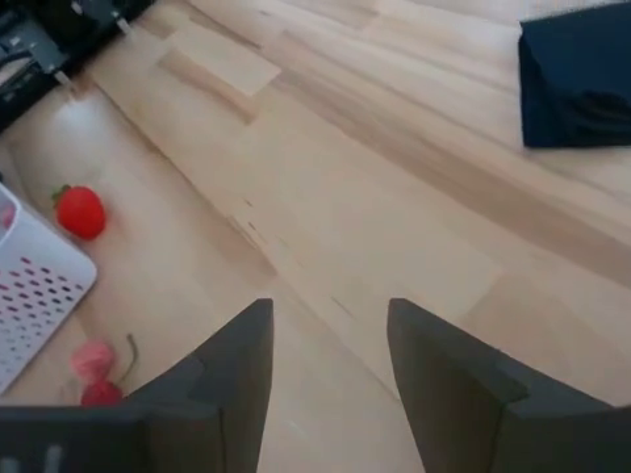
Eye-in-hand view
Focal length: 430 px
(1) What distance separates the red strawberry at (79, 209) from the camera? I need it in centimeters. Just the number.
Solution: 36
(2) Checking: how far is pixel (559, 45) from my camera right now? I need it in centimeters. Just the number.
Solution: 28
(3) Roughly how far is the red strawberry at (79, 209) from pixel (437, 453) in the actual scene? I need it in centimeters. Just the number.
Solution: 37
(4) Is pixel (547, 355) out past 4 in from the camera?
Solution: yep
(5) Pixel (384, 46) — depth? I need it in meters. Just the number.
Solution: 0.37
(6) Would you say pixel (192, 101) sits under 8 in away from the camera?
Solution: nope
